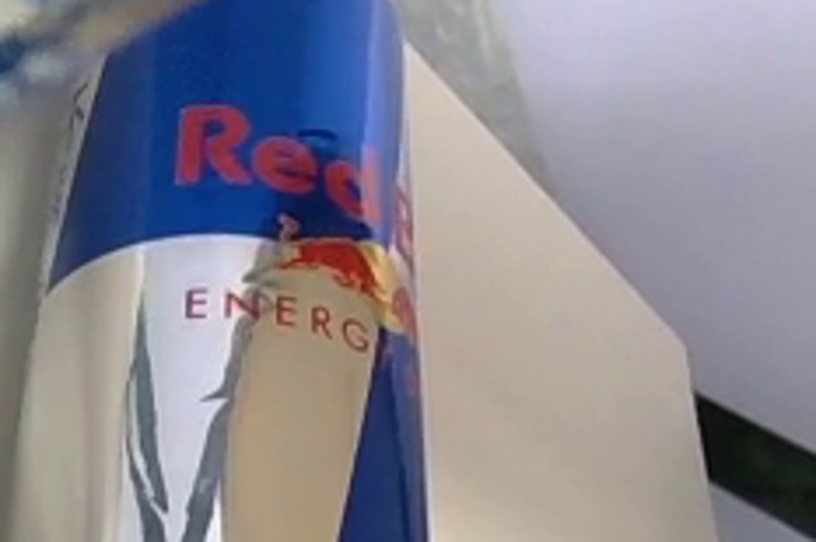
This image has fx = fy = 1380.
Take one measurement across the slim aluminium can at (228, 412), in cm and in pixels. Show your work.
Physical span ~ 4.5 cm
Edge pixels: (24, 409), (416, 415)
Apparent span = sqrt((416 - 24)**2 + (415 - 409)**2) = 392 px
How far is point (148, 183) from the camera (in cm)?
16.6
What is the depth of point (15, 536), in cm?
15.1
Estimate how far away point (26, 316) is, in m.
0.196
